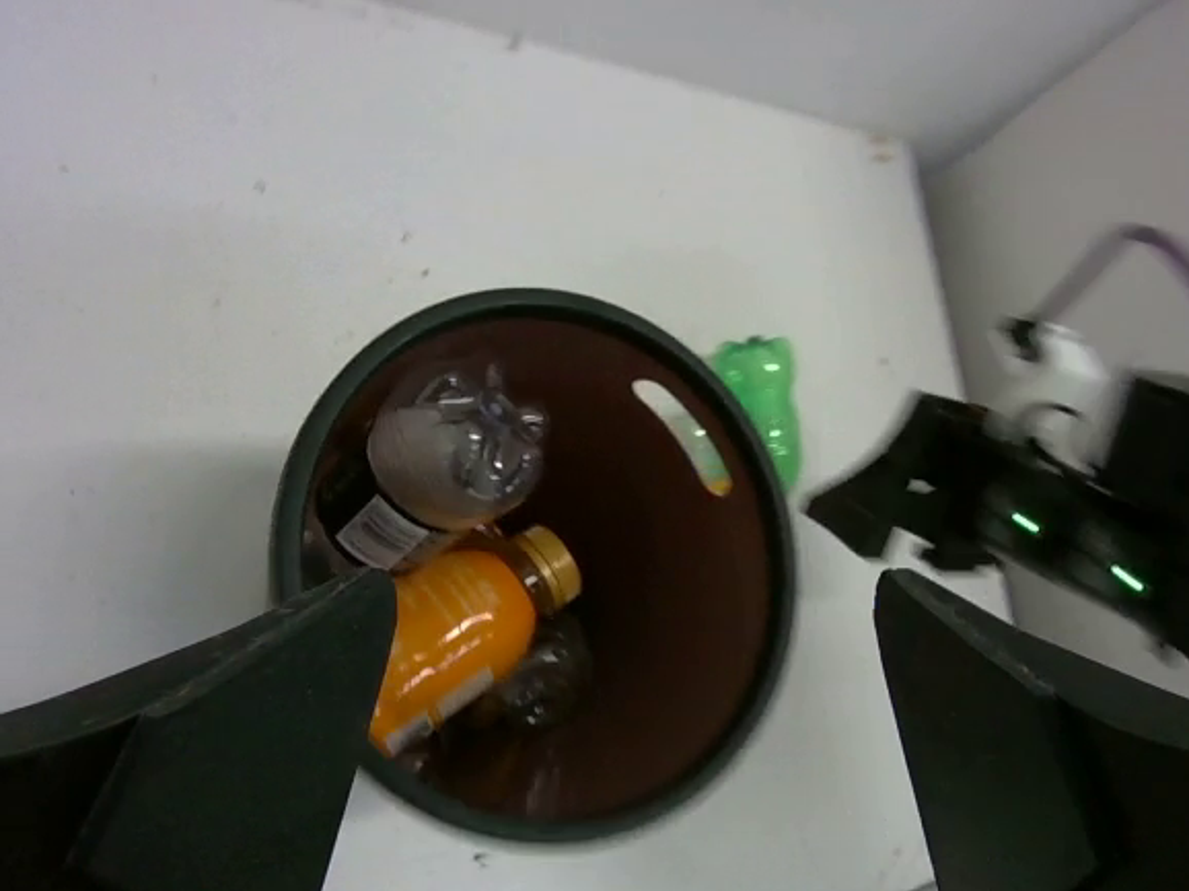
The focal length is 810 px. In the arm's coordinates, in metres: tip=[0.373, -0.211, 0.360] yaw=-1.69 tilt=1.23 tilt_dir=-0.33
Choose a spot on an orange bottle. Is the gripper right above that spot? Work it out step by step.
Orange bottle: at (474, 603)
Going straight down, the gripper lands at: (323, 683)
Error right in the image ≈ 0.035 m
Error up in the image ≈ 0.027 m
Image right, in the arm's axes = (cos(yaw), sin(yaw)) = (cos(-1.69), sin(-1.69)) = (-0.119, -0.993)
Image up, in the arm's axes = (-sin(yaw), cos(yaw)) = (0.993, -0.119)
Move = error right × image right + error up × image up = 0.035 × (-0.119, -0.993) + 0.027 × (0.993, -0.119) = (0.023, -0.038) m
Goal = tip + move = (0.373, -0.211) + (0.023, -0.038) = (0.396, -0.249) m
Length of the move = √(0.023² + (-0.038)²) = 0.044 m
Lined up (within 0.02 m)? 0.044 ≥ 0.02, so no
